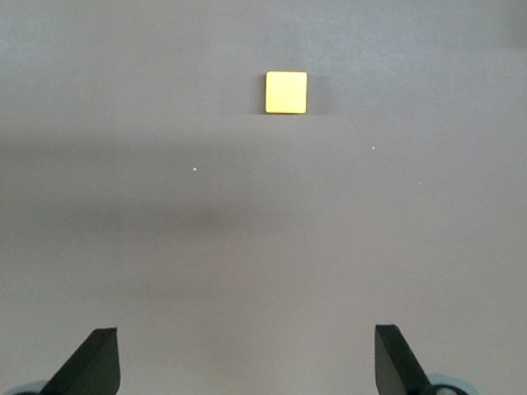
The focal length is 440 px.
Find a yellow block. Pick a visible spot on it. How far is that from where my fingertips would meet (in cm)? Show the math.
Where the fingertips would meet: pixel (247, 334), depth ≈ 16.4 cm
Yellow block: pixel (287, 88), depth ≈ 53.3 cm
Forward = object depth - fingertip depth = 53.3 - 16.4 = 36.9 cm
Right of the fingertips ≈ 2.5 cm
Down from the fingertips ≈ -16.6 cm
Distance = √(forward² + right² + down²) = √(36.9² + 2.5² + (-16.6)²) = 40.5 cm
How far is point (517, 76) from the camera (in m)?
0.57
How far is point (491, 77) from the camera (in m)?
0.57
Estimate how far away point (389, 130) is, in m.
0.59
